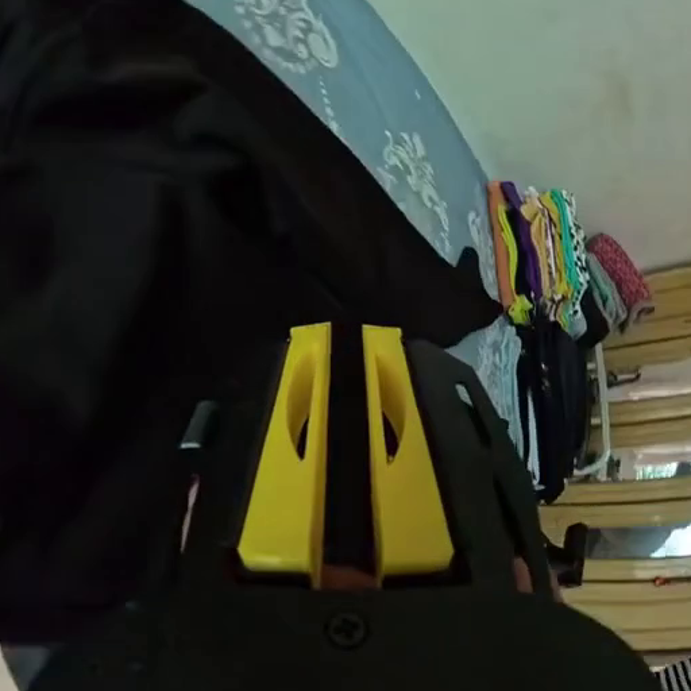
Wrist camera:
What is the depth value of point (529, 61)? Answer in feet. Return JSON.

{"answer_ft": 3.4}

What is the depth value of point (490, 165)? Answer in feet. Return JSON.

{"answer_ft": 5.1}

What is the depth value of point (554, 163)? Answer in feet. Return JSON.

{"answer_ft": 4.9}

